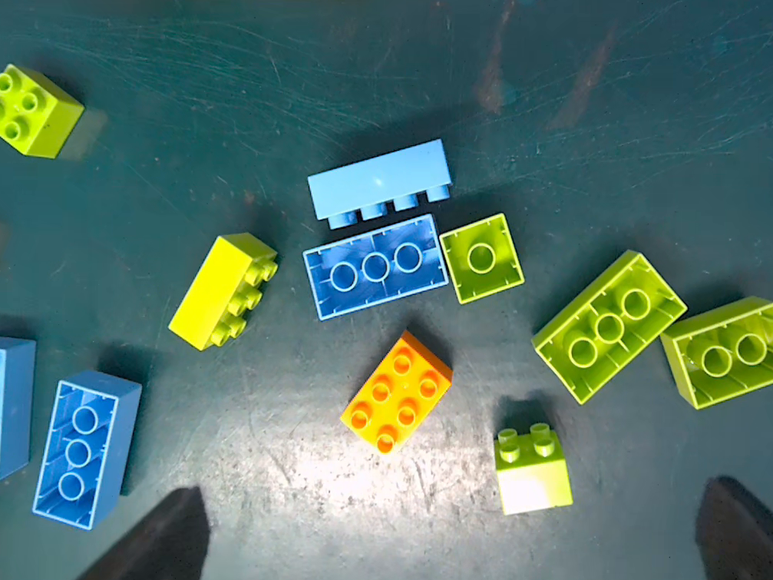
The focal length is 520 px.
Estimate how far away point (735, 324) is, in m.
0.244
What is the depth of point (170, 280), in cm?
27.5
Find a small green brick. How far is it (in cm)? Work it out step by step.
Position in the image: (479, 248)
Edge pixels: (448, 270), (514, 247)
Span in pixels = sqrt((514 - 448)^2 + (270 - 247)^2) = 70 px
Physical span: about 3.3 cm
Distance from the camera = focal length * physical span / span in pixels = 520 * 3.3 / 70 = 24.5 cm
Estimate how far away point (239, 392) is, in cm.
27.3
